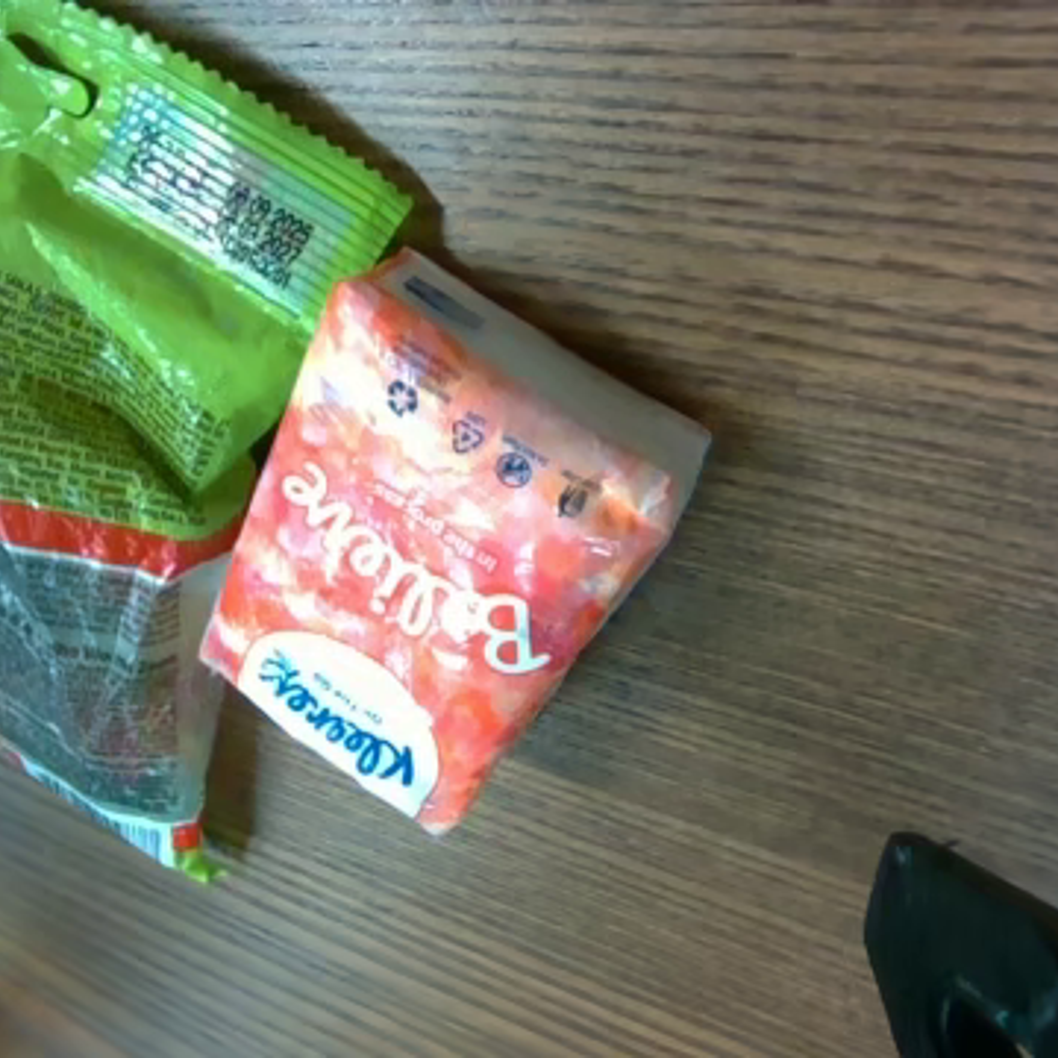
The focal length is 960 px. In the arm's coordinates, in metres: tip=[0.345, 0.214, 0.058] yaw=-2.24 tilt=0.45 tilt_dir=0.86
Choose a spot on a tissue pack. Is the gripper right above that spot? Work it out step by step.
Tissue pack: at (436, 545)
Spot straight below the gripper: (550, 666)
Gap right in the image ≈ -0.016 m
Gap up in the image ≈ 0.015 m
Image right, in the arm's axes = (cos(yaw), sin(yaw)) = (cos(-2.24), sin(-2.24)) = (-0.620, -0.784)
Image up, in the arm's axes = (-sin(yaw), cos(yaw)) = (0.784, -0.620)
Move = gap right · image right + gap up · image up = -0.016 · (-0.620, -0.784) + 0.015 · (0.784, -0.620) = (0.022, 0.003) m
Target = tip + move = (0.345, 0.214) + (0.022, 0.003) = (0.367, 0.217) m
Length of the move = √(0.022² + 0.003²) = 0.022 m
Lined up (within 0.02 m)? 0.022 ≥ 0.02, so no
